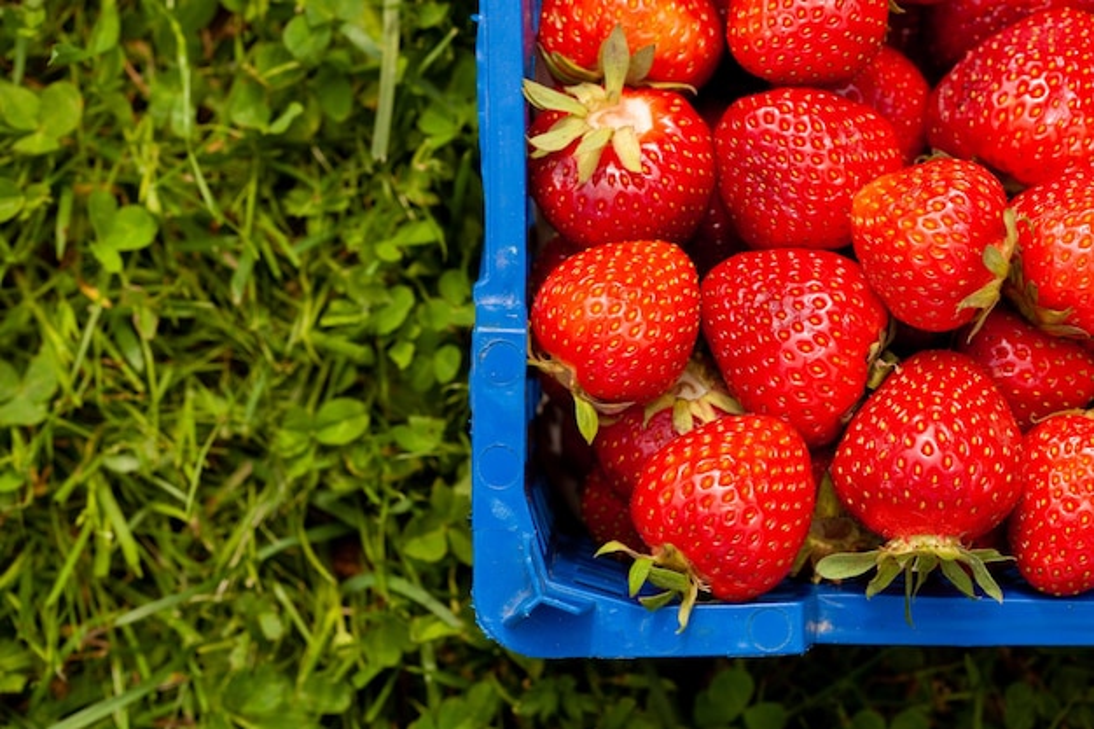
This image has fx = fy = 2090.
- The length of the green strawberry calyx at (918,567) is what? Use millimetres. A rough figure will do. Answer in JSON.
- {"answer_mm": 37}
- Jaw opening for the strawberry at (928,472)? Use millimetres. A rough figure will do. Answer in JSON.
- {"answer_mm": 35}
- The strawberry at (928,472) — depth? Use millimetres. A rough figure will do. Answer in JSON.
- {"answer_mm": 385}
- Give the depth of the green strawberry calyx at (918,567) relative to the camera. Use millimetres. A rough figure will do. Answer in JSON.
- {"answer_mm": 397}
